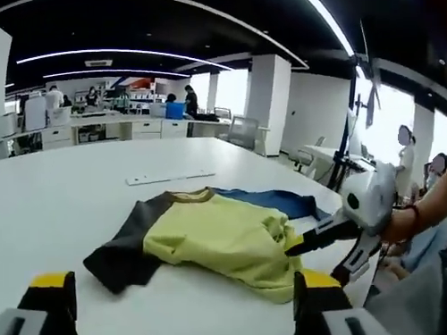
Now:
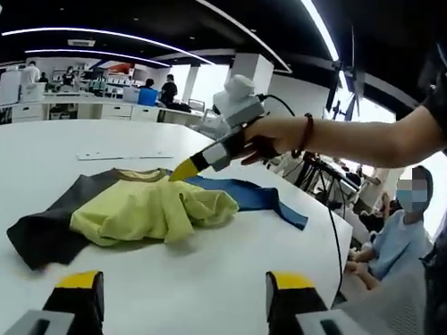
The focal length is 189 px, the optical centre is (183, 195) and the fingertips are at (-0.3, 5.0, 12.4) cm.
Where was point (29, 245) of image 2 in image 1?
[108, 272]
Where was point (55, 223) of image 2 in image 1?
[129, 250]
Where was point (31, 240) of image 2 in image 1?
[110, 268]
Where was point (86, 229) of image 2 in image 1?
[159, 252]
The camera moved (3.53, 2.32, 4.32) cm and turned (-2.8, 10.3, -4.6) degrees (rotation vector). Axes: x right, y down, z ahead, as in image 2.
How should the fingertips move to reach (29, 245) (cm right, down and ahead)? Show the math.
Match in image 1: (108, 272)
Lens distortion: too large to triangulate
Estimated depth ≈ 16.0 cm
Right of the camera ≈ -17.9 cm
Down from the camera ≈ 5.8 cm
From the fingertips = (right, down, depth) − fingertips = (-17.9, 5.8, 16.0) − (-0.3, 5.0, 12.4) = (-17.6, 0.8, 3.6) cm
Between the fingers? no
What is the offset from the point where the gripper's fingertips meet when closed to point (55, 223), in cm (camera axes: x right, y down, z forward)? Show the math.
Match in image 1: (129, 250)
Lens distortion: too large to triangulate
Estimated depth ≈ 20.1 cm
Right of the camera ≈ -16.3 cm
Down from the camera ≈ 3.6 cm
From the fingertips = (right, down, depth) − fingertips = (-16.3, 3.6, 20.1) − (-0.3, 5.0, 12.4) = (-16.0, -1.4, 7.7) cm
Between the fingers? no
